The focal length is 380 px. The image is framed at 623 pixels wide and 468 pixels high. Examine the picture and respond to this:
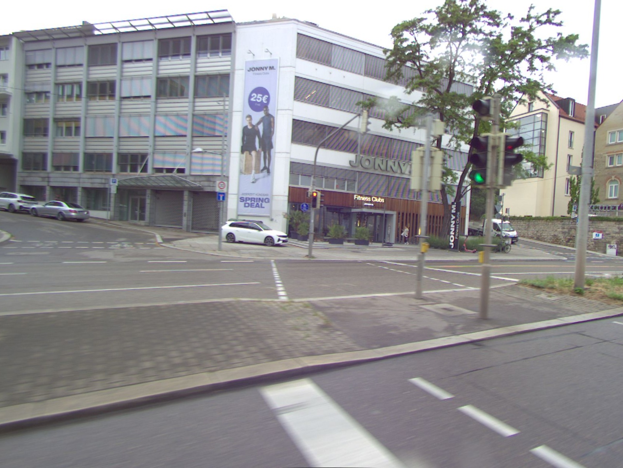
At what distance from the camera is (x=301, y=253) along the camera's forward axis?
20207 millimetres

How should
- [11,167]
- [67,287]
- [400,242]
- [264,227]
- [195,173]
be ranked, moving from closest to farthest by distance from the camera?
1. [67,287]
2. [264,227]
3. [400,242]
4. [195,173]
5. [11,167]

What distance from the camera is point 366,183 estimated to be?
34.1 meters

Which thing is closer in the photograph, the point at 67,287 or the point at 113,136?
the point at 67,287

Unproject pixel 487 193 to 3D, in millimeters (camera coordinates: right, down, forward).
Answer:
(3077, -676, 6530)

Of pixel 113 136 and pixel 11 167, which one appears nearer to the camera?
pixel 113 136

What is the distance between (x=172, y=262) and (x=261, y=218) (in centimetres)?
1661

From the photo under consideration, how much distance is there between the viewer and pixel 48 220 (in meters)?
27.9

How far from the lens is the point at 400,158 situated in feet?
117

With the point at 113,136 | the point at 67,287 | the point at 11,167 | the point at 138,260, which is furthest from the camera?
the point at 11,167

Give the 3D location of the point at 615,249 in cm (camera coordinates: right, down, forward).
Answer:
(3175, 158, 3828)

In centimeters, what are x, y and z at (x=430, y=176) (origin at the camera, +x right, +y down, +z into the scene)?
(255, -119, 810)

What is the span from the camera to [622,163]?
1843 inches

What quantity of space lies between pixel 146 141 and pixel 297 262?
2510cm

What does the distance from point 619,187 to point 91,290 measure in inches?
2324

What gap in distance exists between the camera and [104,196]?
110 feet

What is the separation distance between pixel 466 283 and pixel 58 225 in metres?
26.3

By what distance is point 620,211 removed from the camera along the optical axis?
46292 millimetres

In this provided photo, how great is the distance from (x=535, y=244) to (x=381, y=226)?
18696mm

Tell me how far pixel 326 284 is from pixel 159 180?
28.7 metres

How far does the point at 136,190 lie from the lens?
39.1m

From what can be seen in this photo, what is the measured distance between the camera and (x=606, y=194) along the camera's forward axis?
1913 inches

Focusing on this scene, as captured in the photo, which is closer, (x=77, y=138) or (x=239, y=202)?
(x=239, y=202)
